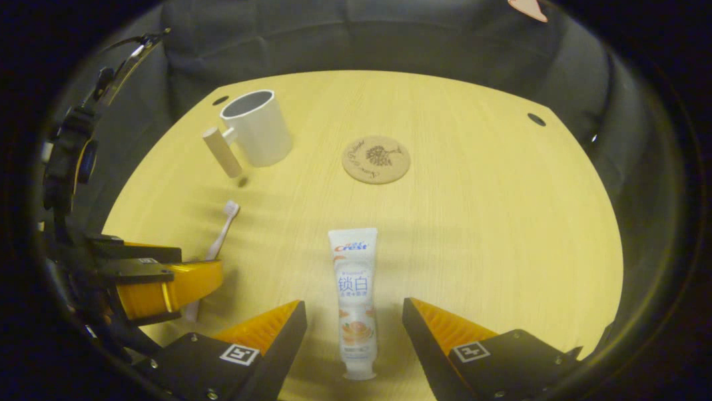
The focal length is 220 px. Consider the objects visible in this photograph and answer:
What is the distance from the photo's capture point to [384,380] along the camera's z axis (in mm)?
128

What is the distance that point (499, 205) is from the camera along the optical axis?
23.2cm

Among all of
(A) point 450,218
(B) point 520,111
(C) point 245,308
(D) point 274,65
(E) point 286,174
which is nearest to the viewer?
(C) point 245,308

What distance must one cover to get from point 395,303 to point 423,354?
0.088m

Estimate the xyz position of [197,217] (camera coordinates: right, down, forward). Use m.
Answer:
(-0.216, 0.020, 0.242)

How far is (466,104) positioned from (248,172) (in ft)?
1.437

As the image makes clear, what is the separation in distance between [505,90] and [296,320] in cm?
76.5

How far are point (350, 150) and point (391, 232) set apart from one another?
146mm

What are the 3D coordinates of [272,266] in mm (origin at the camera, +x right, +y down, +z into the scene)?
(-86, 74, 203)

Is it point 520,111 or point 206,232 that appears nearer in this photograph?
point 206,232

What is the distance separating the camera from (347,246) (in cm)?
19.2

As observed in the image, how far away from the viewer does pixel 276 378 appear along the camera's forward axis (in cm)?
6.1

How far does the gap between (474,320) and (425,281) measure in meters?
0.070

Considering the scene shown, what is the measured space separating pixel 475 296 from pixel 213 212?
32.7 centimetres

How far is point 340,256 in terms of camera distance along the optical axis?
0.185 metres

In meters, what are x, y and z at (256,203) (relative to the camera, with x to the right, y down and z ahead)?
(-0.123, 0.002, 0.252)

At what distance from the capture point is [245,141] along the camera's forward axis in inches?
9.52

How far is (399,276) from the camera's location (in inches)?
7.56

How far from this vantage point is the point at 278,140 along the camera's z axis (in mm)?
270

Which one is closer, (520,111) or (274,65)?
(520,111)

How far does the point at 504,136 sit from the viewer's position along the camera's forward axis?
1.038 feet

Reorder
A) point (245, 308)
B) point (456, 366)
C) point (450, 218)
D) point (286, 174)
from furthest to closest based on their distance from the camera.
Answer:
point (286, 174) → point (450, 218) → point (245, 308) → point (456, 366)

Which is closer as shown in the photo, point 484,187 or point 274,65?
point 484,187
